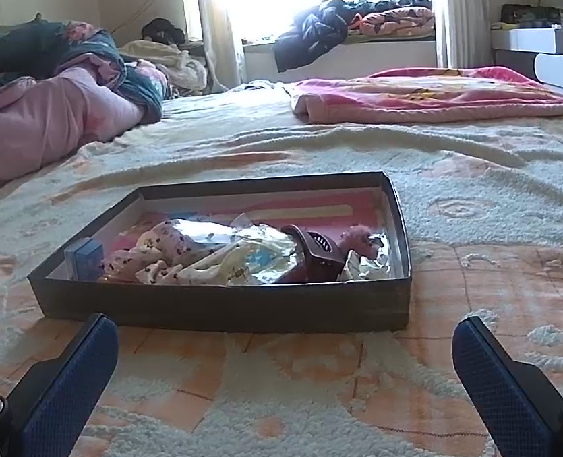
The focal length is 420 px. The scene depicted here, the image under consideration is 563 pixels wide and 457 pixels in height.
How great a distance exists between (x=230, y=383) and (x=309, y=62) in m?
2.81

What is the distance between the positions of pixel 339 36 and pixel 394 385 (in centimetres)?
286.8

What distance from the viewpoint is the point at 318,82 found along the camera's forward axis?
5.352ft

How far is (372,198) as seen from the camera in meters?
0.45

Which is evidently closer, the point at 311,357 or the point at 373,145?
the point at 311,357

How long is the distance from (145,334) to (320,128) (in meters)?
0.58

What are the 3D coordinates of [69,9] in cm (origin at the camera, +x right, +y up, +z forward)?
(-147.0, 149.0, 228.9)

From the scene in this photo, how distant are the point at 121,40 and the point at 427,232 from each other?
120.03 inches

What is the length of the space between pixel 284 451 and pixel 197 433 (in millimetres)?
47

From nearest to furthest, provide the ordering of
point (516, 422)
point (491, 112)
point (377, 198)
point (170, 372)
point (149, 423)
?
point (516, 422) → point (149, 423) → point (170, 372) → point (377, 198) → point (491, 112)

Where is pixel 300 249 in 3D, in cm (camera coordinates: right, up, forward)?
(1.5, -1.7, 32.2)

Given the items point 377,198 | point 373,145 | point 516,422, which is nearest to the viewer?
point 516,422

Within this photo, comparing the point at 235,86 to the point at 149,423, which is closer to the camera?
the point at 149,423

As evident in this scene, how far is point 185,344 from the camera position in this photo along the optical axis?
272mm

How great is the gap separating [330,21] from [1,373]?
295.6 centimetres

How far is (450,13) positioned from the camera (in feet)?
7.81

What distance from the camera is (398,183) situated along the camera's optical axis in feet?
1.68

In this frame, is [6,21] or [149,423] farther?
[6,21]

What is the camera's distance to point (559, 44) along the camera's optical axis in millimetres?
1707

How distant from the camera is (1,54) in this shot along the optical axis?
109.1 centimetres

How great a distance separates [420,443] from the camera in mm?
171

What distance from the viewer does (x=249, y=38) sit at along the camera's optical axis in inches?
113.87

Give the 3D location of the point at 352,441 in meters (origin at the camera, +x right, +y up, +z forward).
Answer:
(0.034, -0.104, 0.180)
